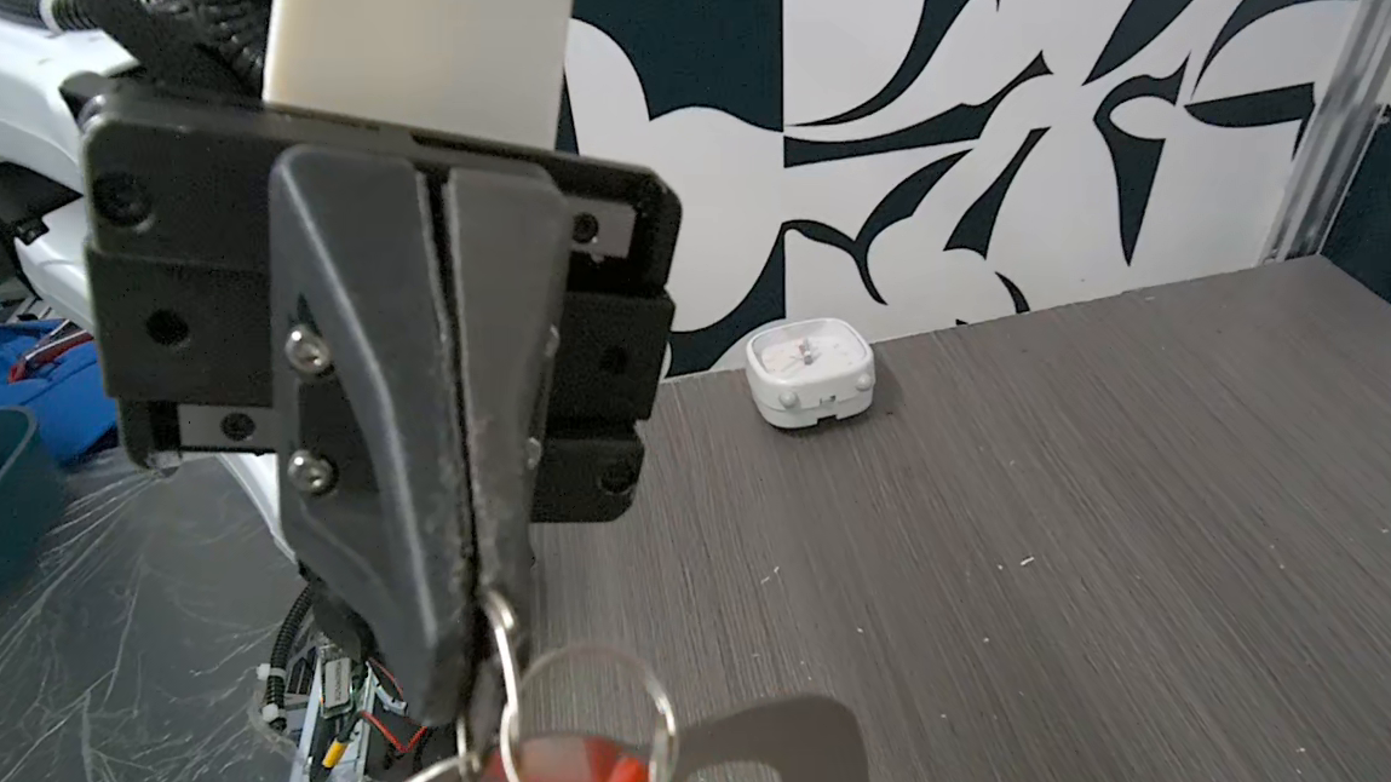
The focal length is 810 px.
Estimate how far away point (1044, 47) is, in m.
0.63
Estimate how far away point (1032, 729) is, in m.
0.44
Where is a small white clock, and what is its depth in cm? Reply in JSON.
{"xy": [808, 374], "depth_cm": 61.4}
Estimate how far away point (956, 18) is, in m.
0.61
